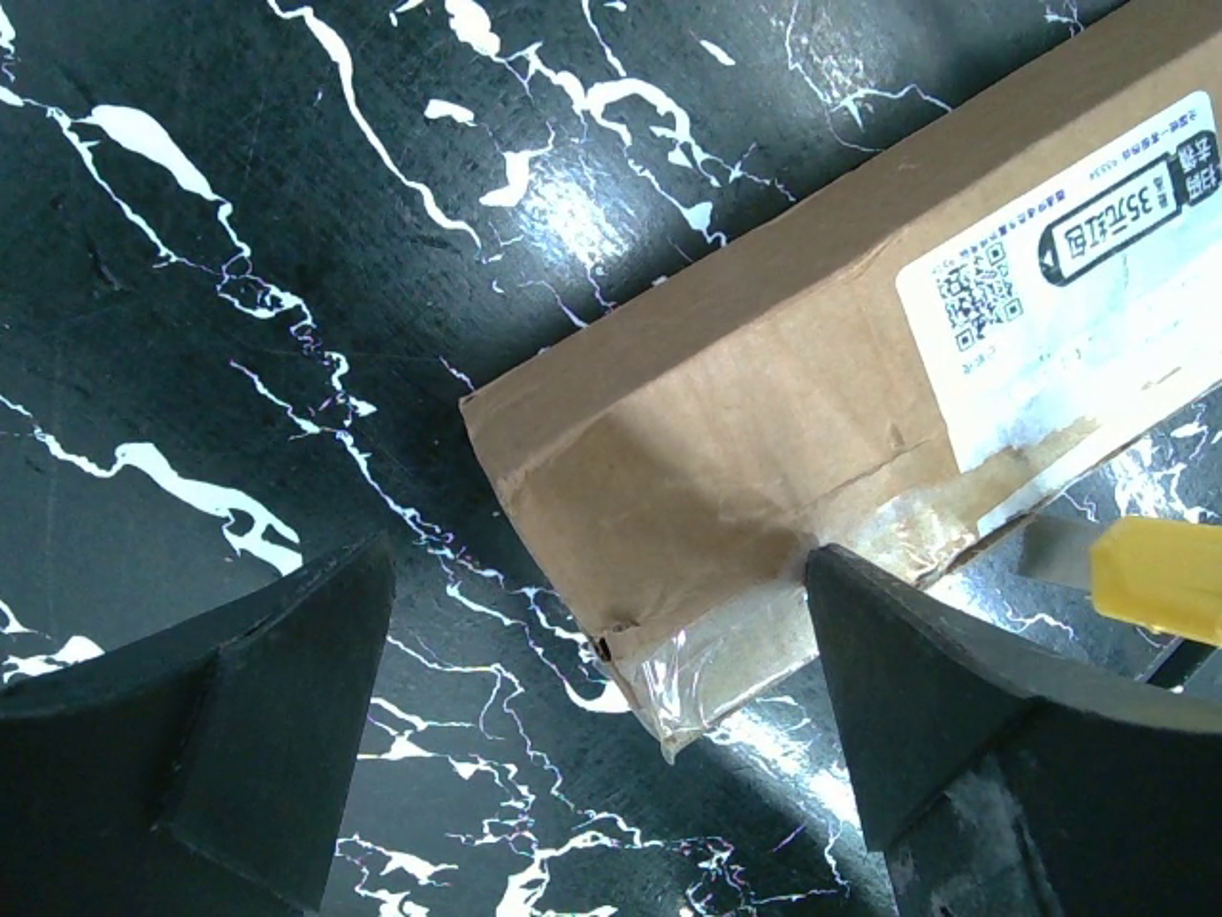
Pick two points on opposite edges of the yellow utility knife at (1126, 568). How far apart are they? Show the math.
Physical size ≈ 2.0 cm
Edges: (1117, 620), (1137, 517)
Apparent size = √((1137 − 1117)² + (620 − 517)²) = 105 px
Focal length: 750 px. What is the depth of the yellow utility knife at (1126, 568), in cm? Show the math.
Depth = focal length × physical size ÷ apparent size = 750 × 2.0 ÷ 105 = 14.3 cm
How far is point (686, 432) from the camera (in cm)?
13.6
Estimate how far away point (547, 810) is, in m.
0.24
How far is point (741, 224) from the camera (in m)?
0.20
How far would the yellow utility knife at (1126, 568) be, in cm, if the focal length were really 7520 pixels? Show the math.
Depth = focal length × physical size ÷ apparent size = 7520 × 2.0 ÷ 105 = 143.2 cm
